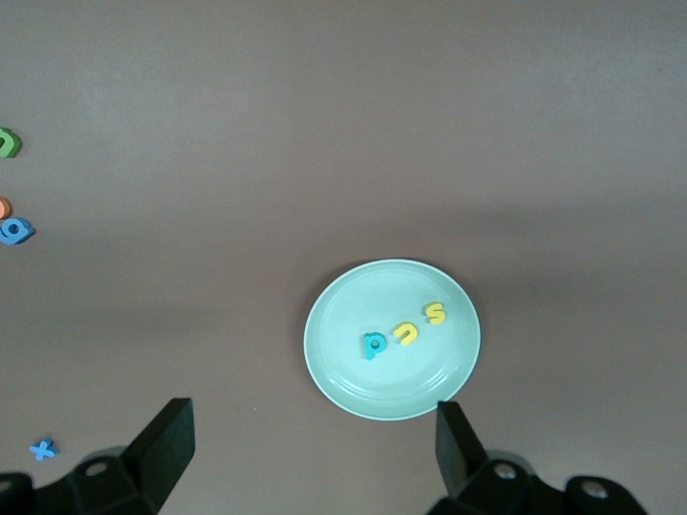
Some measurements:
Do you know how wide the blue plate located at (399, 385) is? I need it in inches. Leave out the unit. 7.8
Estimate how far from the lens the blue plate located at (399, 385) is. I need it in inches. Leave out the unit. 19.7
